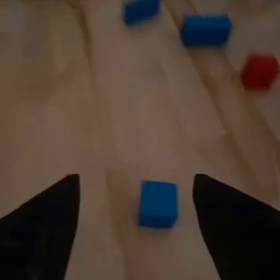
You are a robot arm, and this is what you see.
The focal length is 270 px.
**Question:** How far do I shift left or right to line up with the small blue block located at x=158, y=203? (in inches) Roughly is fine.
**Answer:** 1 inch right.

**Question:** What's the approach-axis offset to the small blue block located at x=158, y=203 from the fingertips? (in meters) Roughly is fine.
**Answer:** Approximately 0.08 meters.

